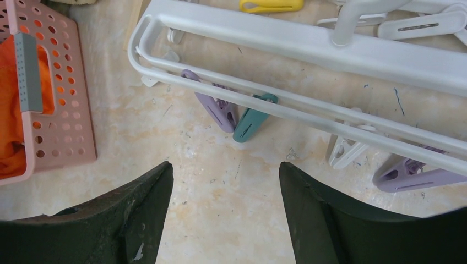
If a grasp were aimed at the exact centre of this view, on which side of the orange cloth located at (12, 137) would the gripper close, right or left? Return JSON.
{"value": "right"}
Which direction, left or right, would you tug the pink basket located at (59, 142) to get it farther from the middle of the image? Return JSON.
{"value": "left"}
